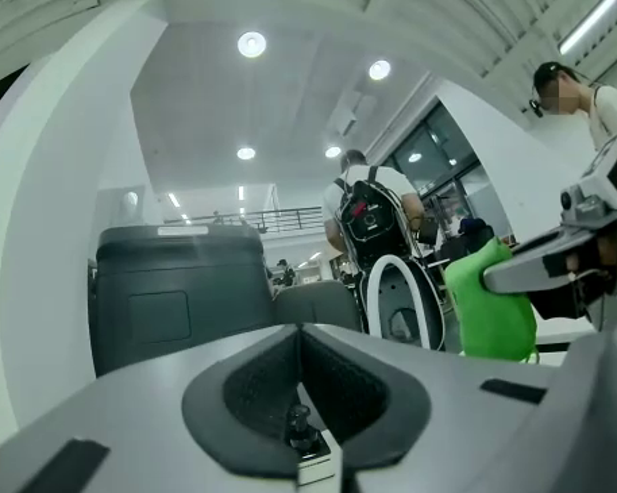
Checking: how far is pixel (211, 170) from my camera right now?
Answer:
210.1 inches.
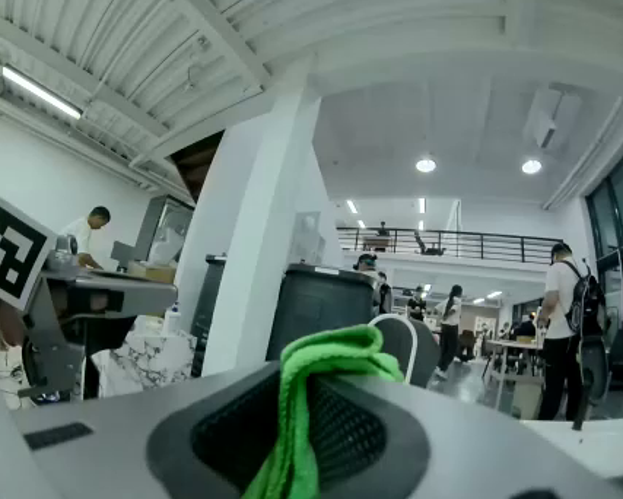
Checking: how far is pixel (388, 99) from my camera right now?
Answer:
152.3 inches.
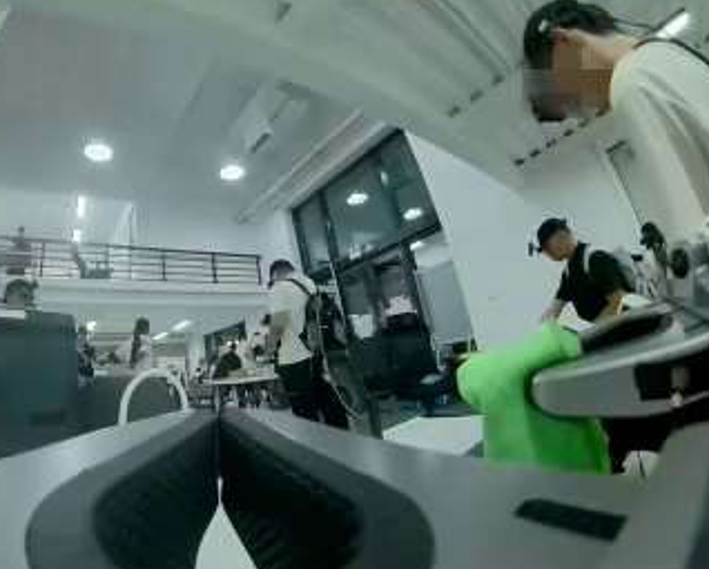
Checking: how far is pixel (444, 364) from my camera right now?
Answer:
134.7 inches.
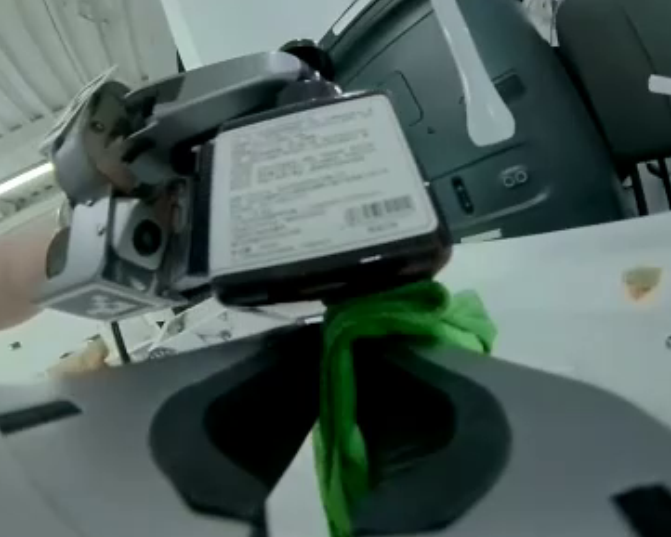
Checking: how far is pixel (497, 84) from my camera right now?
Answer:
15.3 inches.
